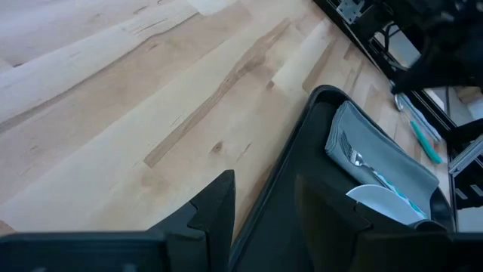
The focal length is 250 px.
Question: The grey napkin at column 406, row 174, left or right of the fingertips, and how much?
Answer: right by 28.1 cm

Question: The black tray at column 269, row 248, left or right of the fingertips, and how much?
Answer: right by 1.7 cm

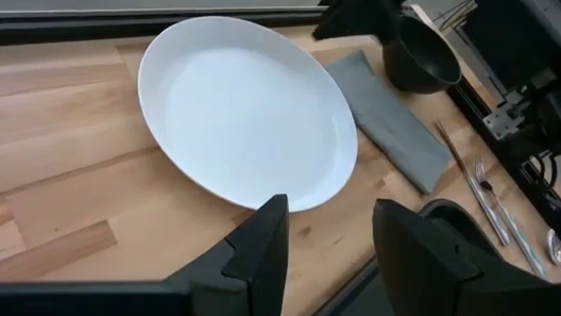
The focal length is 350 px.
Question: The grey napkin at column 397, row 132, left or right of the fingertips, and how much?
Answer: right by 13.9 cm

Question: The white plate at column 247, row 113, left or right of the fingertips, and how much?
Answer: left by 7.5 cm

